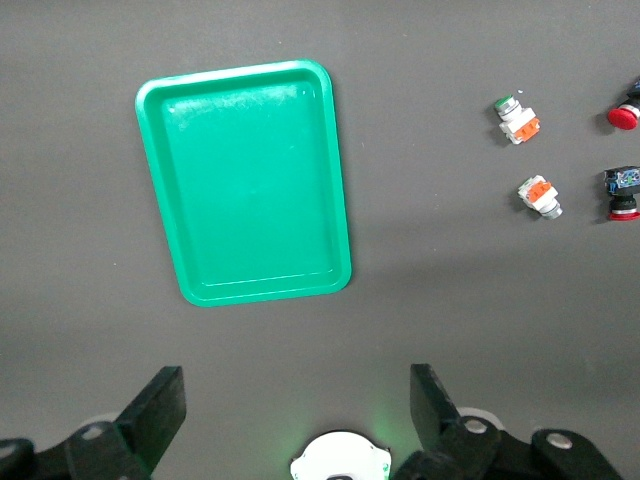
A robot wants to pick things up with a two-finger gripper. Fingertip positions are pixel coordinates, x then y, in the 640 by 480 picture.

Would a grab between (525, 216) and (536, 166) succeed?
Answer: Yes

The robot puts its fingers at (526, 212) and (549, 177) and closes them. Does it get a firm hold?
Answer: Yes

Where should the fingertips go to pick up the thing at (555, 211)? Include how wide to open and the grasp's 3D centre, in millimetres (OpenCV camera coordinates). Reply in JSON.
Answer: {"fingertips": [[522, 212], [554, 184]], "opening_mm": 59, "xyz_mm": [321, -68, 574]}

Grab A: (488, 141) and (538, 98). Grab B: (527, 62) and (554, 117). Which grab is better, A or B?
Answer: A

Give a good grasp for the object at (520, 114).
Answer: [[494, 132], [529, 103]]

